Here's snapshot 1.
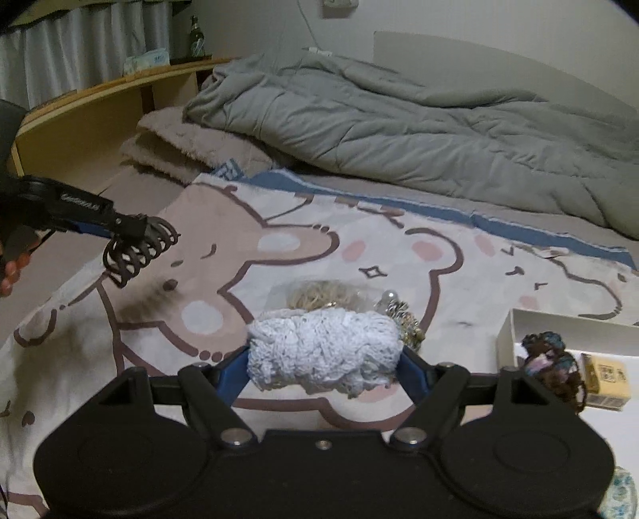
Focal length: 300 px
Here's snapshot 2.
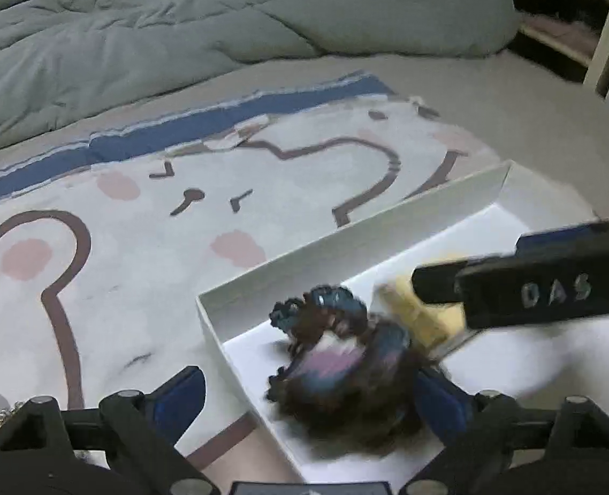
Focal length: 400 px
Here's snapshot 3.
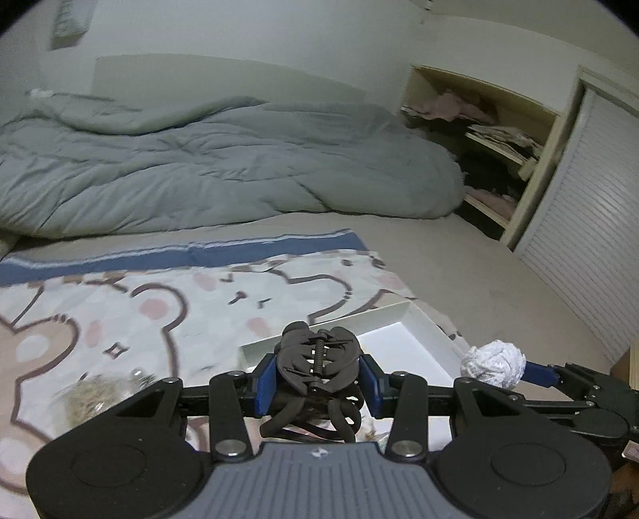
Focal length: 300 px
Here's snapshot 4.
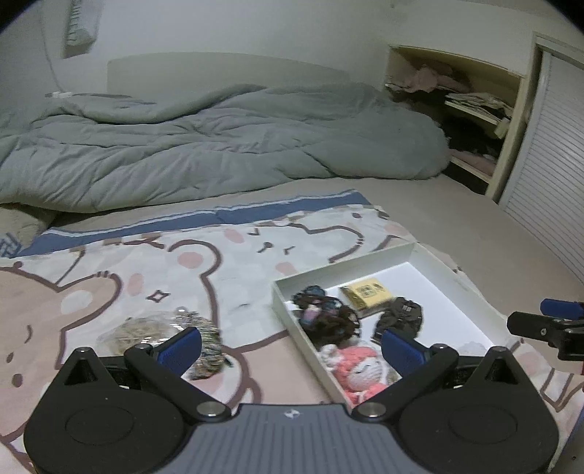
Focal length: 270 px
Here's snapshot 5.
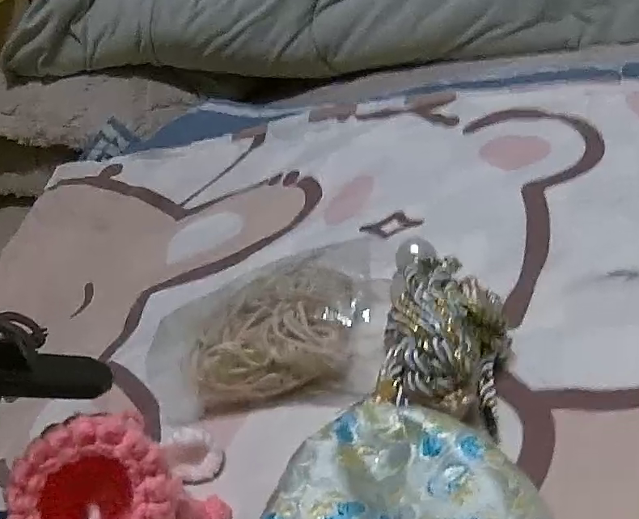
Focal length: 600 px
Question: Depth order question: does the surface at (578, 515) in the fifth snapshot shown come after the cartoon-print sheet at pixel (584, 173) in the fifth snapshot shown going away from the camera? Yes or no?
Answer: no

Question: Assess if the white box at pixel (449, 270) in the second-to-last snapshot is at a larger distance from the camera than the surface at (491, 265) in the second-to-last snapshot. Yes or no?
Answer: no

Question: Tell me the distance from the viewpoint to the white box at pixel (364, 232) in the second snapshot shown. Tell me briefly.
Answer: Estimated at 261 millimetres.

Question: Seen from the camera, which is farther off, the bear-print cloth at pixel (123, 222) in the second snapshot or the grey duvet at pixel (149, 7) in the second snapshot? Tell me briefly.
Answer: The grey duvet sits farther back.

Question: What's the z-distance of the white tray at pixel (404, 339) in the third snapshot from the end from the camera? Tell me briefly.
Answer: Its depth is about 504 millimetres.

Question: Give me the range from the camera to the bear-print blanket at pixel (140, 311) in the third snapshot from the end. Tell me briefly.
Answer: 393 millimetres, roughly.

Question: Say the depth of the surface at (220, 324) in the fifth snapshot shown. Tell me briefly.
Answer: It's 280 millimetres away.

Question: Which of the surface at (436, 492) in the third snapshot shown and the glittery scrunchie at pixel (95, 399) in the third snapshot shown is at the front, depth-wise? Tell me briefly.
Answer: It looks like the surface at (436, 492) in the third snapshot shown is nearer.

